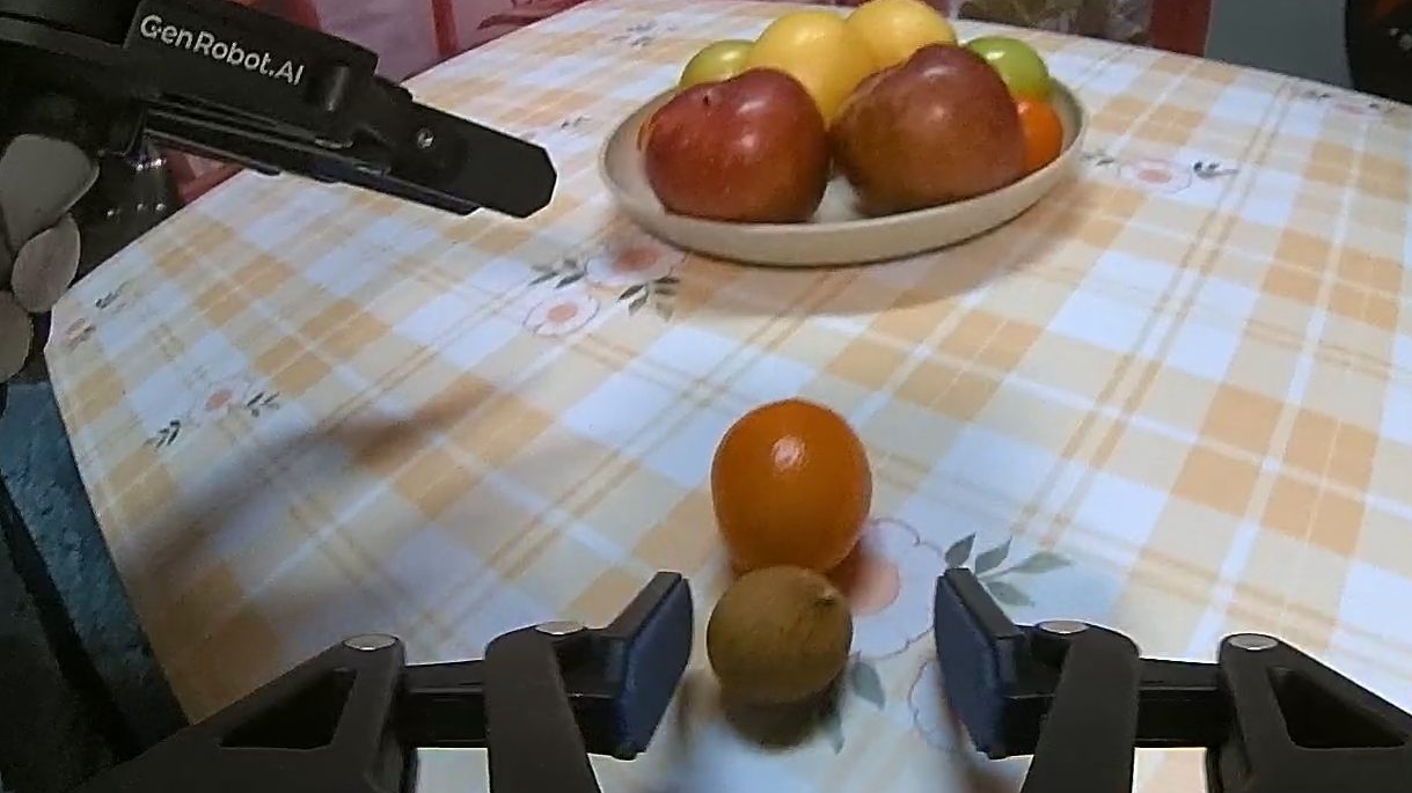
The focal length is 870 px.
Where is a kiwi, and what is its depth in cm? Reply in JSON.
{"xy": [780, 637], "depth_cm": 13.6}
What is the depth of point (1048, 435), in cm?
21.9
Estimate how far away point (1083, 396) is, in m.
0.229
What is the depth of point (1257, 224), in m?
0.291
